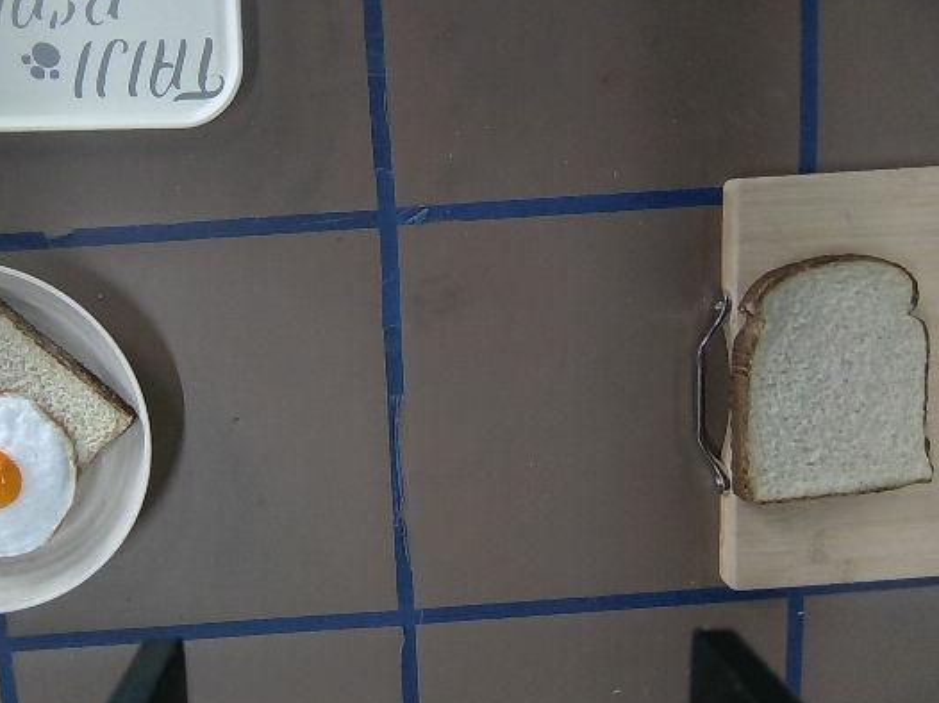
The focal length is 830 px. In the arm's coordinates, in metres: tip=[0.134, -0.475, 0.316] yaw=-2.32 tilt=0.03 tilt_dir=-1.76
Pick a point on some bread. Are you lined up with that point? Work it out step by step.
Bread: at (829, 348)
Going straight down, the gripper lands at: (381, 400)
Error right in the image ≈ 0.244 m
Error up in the image ≈ 0.027 m
Image right, in the arm's axes = (cos(yaw), sin(yaw)) = (cos(-2.32), sin(-2.32)) = (-0.681, -0.732)
Image up, in the arm's axes = (-sin(yaw), cos(yaw)) = (0.732, -0.681)
Move = error right × image right + error up × image up = 0.244 × (-0.681, -0.732) + 0.027 × (0.732, -0.681) = (-0.146, -0.197) m
New position = tip + move = (0.134, -0.475) + (-0.146, -0.197) = (-0.012, -0.672) m
Distance to move = √((-0.146)² + (-0.197)²) = 0.245 m
Lined up (within 0.02 m)? 0.245 ≥ 0.02, so no
